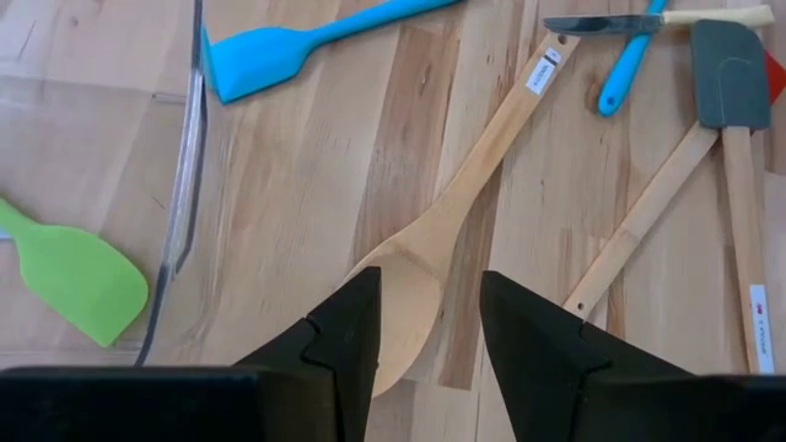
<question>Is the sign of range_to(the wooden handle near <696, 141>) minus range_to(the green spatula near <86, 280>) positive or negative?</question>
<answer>Positive</answer>
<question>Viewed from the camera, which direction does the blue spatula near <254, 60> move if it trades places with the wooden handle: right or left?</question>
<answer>Right</answer>
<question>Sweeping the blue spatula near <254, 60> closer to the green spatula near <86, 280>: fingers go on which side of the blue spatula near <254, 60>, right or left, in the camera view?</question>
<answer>Right</answer>
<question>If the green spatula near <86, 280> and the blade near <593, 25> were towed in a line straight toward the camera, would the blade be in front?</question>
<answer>No</answer>
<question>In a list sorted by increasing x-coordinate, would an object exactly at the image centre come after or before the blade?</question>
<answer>Before</answer>
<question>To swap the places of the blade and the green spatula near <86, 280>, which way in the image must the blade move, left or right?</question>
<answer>Left</answer>
